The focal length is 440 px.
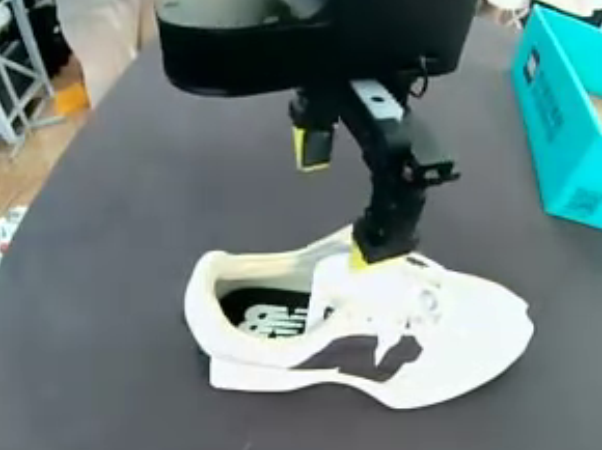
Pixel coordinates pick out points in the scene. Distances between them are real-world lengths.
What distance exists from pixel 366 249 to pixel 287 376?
182 mm

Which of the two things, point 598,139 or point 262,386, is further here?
point 598,139

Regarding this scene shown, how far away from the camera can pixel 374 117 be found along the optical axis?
155 mm

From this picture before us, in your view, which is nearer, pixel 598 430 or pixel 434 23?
pixel 434 23

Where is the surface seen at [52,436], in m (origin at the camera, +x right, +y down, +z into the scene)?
(-0.236, 0.175, 0.320)

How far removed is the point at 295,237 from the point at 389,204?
27.5 cm

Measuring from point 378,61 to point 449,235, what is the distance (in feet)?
1.104

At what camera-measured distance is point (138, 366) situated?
0.364 metres

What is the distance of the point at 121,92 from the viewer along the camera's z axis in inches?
25.09

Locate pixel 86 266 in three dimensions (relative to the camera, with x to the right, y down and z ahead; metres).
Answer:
(-0.233, 0.033, 0.434)

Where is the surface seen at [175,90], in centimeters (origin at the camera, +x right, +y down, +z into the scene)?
(-19.1, -21.1, 62.8)

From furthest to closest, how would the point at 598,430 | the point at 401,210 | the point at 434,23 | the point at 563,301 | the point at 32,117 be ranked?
the point at 32,117, the point at 563,301, the point at 598,430, the point at 401,210, the point at 434,23

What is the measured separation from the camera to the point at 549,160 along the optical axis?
1.600 feet

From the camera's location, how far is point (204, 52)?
0.135 m

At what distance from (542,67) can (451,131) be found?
177 millimetres

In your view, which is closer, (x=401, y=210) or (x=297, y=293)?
(x=401, y=210)

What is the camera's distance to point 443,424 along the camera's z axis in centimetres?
32.7

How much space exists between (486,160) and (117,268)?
461 mm

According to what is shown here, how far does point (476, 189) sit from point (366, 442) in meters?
0.327

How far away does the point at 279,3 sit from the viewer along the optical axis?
0.141 metres

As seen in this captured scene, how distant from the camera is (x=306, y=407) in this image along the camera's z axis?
0.340 meters

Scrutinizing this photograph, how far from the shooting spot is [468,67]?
0.688 metres

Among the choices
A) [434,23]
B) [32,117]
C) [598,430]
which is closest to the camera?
[434,23]
